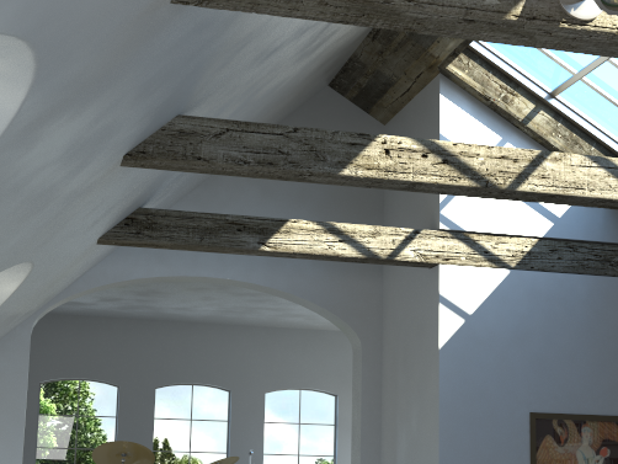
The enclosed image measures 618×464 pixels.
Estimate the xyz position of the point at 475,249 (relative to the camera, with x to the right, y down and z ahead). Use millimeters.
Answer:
(1178, 124, 7734)

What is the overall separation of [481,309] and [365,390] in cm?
144

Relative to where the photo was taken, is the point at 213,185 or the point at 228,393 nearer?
the point at 213,185

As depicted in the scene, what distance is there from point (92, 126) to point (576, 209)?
184 inches

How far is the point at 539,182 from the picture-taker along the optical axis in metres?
5.73

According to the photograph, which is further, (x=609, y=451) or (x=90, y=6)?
(x=609, y=451)

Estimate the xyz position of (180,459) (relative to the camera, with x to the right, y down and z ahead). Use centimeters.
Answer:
(-159, 281, 1332)

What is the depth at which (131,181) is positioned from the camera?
605 centimetres

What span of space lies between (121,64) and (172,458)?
10.2 m

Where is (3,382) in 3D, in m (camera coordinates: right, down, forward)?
(-2.25, 1.10, 7.96)

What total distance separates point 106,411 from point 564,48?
34.1 ft

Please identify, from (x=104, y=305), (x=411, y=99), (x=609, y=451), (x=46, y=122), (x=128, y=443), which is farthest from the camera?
(x=104, y=305)

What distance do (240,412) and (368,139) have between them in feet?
27.9

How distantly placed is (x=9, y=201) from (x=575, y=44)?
2218mm

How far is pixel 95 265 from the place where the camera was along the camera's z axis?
8.26 m

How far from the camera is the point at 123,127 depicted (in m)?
4.66

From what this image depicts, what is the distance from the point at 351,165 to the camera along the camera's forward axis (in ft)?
18.0

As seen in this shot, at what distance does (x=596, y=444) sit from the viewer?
7.64 m

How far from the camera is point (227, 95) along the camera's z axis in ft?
19.3

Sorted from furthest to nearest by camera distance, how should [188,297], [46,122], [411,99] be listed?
1. [188,297]
2. [411,99]
3. [46,122]

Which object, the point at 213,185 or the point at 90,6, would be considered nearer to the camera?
the point at 90,6

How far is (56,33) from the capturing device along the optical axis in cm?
297

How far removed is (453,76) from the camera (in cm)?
788
